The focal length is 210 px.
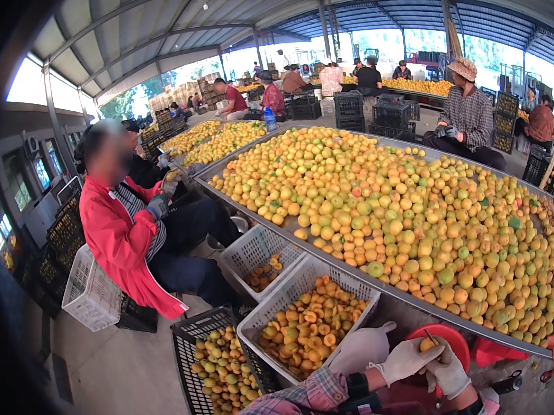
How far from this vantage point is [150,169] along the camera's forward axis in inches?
60.23

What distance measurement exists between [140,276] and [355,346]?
78.8 centimetres

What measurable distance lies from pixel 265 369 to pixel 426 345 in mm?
681

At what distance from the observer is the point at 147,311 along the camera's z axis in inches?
38.95

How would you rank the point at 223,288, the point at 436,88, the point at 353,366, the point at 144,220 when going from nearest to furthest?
1. the point at 353,366
2. the point at 144,220
3. the point at 223,288
4. the point at 436,88

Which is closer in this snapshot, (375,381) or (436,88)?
(375,381)

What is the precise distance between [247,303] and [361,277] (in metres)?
0.66

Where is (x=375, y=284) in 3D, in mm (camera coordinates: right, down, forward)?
(274, 223, 530)

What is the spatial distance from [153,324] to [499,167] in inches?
95.75

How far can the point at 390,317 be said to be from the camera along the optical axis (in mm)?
803

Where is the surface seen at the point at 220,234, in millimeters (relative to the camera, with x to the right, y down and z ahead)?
(-323, 148, 1168)

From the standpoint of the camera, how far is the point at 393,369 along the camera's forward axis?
10.20 inches

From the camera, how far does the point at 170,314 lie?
0.75m

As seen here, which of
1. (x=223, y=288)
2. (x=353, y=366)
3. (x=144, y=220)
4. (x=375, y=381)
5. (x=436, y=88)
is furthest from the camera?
(x=436, y=88)

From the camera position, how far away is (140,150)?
248.9 cm

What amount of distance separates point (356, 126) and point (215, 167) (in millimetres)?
1817

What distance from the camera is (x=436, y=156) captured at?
41.03 inches

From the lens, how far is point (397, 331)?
0.80 meters

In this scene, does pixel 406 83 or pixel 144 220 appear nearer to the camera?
pixel 144 220

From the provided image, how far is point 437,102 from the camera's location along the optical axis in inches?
110.34

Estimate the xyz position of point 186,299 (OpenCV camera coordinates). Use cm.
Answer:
(-56.2, 53.9, 111.5)

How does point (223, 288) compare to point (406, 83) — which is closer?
point (223, 288)

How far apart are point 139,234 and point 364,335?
0.80 metres
